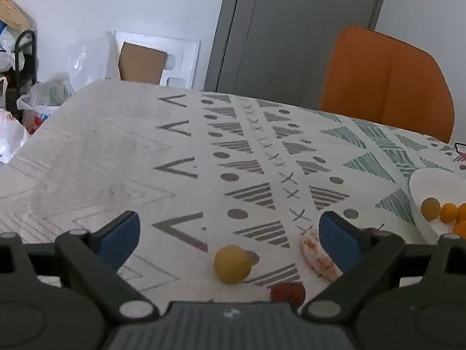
Query: Is the yellow fruit farther from the camera than the counter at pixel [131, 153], or is it the other way around?
Result: The counter
Query: The yellow fruit less wide than 40 millimeters? (yes/no)
Result: Yes
